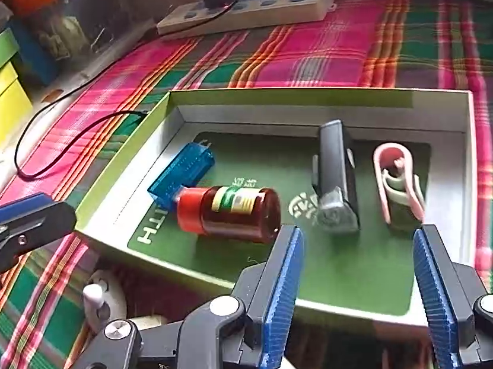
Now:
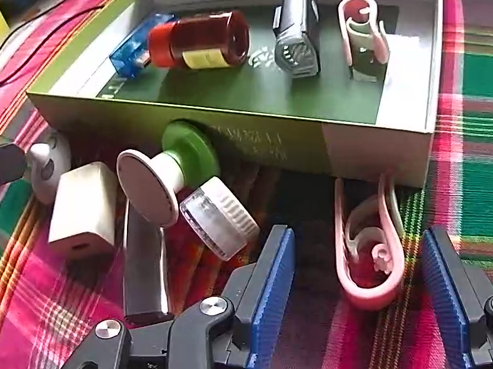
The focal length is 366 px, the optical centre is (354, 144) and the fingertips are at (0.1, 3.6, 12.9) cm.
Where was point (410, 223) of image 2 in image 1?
out of view
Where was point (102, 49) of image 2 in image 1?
[137, 172]
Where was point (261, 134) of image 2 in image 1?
[316, 317]
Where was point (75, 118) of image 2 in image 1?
[120, 260]
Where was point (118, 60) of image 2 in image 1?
[155, 194]
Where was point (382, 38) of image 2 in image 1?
[418, 198]
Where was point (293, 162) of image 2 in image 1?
[342, 328]
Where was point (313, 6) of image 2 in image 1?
[349, 154]
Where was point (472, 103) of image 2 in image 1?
out of view
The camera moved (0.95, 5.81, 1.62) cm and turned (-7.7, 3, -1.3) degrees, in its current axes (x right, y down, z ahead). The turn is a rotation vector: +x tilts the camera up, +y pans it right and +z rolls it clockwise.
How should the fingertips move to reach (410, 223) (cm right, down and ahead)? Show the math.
Match in image 1: out of view, so can't triangulate
Depth ≈ 13.6 cm
Right of the camera = (x − centre x) × depth / focal length = (410 − 354) × 13.6 / 366 = 2.1 cm
Down from the camera = (y − centre y) × depth / focal length = (223 − 144) × 13.6 / 366 = 2.9 cm
From the fingertips = (right, down, depth) − fingertips = (2.1, 2.9, 13.6) − (0.1, 3.6, 12.9) = (2.0, -0.7, 0.7) cm
Is that point where the fingertips would close? maybe
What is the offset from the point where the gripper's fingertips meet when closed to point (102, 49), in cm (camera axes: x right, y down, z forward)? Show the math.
Match in image 1: (137, 172)
Lens distortion: too large to triangulate
Depth ≈ 22.5 cm
Right of the camera ≈ -19.3 cm
Down from the camera ≈ -7.3 cm
From the fingertips = (right, down, depth) − fingertips = (-19.3, -7.3, 22.5) − (0.1, 3.6, 12.9) = (-19.4, -10.9, 9.6) cm
Is that point where the fingertips would close? no
